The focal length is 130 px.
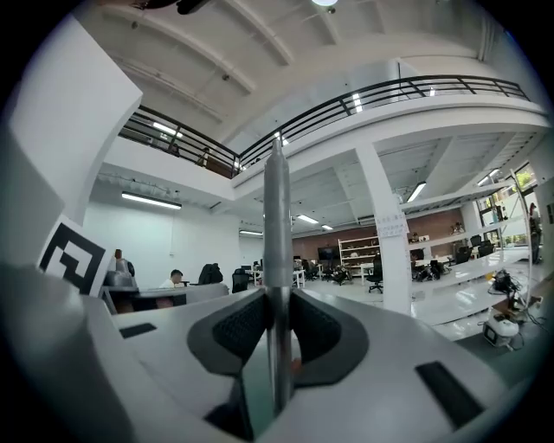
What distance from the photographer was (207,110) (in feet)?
10.683

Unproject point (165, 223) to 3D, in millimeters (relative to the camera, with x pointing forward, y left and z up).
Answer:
(2475, 2650, -27)

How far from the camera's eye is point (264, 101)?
2.763 metres

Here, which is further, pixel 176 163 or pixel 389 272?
pixel 176 163

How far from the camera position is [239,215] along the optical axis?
4240 mm

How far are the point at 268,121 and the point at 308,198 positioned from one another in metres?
3.539

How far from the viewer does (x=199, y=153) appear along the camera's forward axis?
2345 mm

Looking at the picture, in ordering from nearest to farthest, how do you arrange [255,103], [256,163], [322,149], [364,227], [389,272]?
[389,272]
[322,149]
[256,163]
[255,103]
[364,227]

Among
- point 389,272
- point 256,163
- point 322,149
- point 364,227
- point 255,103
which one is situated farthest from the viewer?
point 364,227

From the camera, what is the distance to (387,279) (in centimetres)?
102.3

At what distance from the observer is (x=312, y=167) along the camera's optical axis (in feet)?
5.849

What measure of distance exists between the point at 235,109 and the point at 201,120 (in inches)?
54.31

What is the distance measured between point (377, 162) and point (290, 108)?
431.2cm

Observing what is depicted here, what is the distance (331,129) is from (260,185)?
142.5 centimetres

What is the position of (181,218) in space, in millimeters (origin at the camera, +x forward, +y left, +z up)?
(2804, 2445, 101)

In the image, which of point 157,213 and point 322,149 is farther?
point 157,213

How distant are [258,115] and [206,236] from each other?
143.55 inches

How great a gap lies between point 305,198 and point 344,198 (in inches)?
43.92

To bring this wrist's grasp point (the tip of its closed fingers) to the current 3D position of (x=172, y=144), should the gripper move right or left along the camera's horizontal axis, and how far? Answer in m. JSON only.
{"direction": "left", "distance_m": 1.894}

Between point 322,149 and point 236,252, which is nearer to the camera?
point 322,149

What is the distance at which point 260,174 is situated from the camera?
2.251 m

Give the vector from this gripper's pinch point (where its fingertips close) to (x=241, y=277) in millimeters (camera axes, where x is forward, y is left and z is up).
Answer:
(3262, 1050, -1465)

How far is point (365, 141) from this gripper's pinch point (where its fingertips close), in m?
1.860

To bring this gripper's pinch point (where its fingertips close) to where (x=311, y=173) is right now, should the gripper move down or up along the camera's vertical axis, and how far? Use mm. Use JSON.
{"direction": "up", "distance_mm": 821}

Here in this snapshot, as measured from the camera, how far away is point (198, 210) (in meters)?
3.206

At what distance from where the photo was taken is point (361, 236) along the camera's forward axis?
5.353 meters

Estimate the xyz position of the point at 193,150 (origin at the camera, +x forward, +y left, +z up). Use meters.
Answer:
(2.189, 1.764, 1.491)
